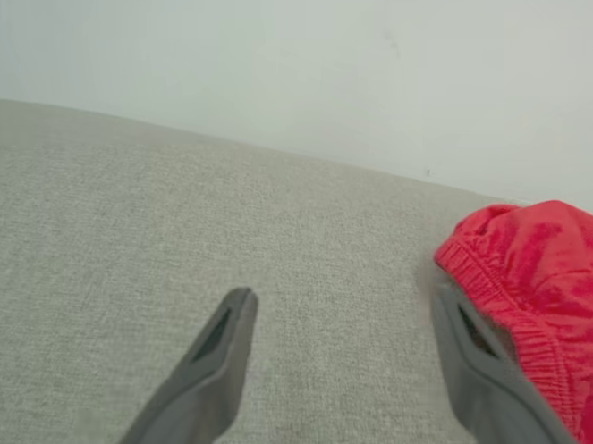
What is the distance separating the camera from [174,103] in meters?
0.62

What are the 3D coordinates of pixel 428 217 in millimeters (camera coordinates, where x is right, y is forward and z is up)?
(97, 319, 3)

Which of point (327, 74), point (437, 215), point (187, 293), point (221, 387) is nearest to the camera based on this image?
point (221, 387)

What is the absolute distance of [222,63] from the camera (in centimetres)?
58.9

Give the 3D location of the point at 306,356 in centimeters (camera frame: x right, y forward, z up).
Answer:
(0.4, 18.8, -5.8)

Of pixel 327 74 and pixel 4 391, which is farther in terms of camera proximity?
pixel 327 74

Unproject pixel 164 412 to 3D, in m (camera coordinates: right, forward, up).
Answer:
(-0.021, 0.070, -0.030)

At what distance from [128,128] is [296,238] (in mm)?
194

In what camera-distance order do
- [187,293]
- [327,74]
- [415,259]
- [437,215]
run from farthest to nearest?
[327,74]
[437,215]
[415,259]
[187,293]

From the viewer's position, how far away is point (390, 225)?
295 millimetres

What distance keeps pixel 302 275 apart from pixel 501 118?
1.750ft

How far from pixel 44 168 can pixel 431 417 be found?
0.26 meters

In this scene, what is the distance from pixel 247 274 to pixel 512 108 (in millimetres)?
560

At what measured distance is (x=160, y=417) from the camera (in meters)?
0.07

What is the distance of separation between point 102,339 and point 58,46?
1.735 ft

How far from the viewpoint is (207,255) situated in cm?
23.2

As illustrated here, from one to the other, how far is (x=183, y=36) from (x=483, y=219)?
0.48m

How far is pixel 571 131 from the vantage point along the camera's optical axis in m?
0.65

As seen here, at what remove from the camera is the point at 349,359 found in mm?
191

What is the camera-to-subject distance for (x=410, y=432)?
167mm

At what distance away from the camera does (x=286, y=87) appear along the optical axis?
0.61 meters

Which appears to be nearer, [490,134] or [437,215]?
[437,215]
